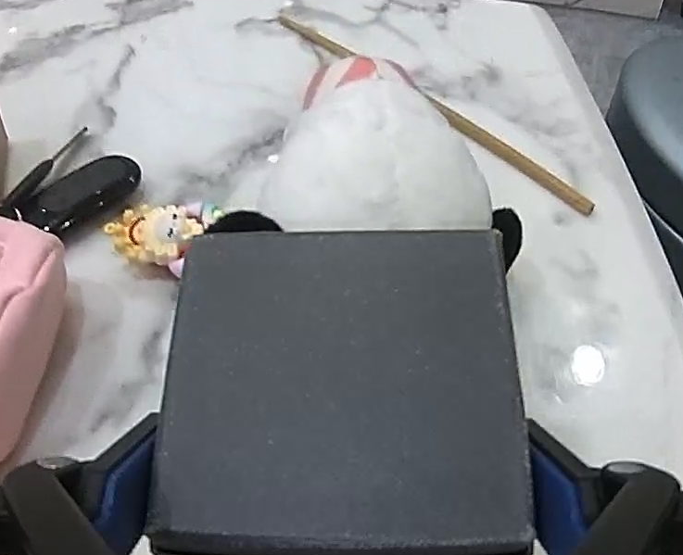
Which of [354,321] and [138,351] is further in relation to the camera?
[138,351]

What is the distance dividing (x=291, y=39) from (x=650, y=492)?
0.363 meters

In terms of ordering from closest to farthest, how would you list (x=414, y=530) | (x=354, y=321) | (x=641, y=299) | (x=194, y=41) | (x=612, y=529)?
(x=612, y=529) < (x=414, y=530) < (x=354, y=321) < (x=641, y=299) < (x=194, y=41)

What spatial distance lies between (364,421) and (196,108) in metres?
0.266

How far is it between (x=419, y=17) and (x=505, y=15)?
63mm

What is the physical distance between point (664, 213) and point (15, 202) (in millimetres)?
346

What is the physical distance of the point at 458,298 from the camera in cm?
13.0

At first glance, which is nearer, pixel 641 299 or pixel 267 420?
pixel 267 420

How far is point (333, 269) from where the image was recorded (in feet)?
0.443

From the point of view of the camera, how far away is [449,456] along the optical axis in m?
0.112

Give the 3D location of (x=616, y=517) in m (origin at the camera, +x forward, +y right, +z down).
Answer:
(0.079, 0.035, 0.030)

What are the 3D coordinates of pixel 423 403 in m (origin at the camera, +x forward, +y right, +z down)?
(0.118, 0.014, 0.022)

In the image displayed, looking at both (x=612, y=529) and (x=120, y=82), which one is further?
(x=120, y=82)

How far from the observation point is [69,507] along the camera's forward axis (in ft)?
0.262

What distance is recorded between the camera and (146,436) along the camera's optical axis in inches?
4.75

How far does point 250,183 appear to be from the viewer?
0.309 meters

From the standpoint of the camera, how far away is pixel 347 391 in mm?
120

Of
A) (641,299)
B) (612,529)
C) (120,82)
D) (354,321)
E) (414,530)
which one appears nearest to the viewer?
(612,529)

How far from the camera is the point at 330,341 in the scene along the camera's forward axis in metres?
0.126

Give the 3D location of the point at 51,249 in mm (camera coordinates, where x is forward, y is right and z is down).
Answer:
(228, -101, -9)

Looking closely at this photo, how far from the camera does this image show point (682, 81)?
1.333ft

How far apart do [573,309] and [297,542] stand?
0.196 meters

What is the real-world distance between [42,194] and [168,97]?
0.102 metres
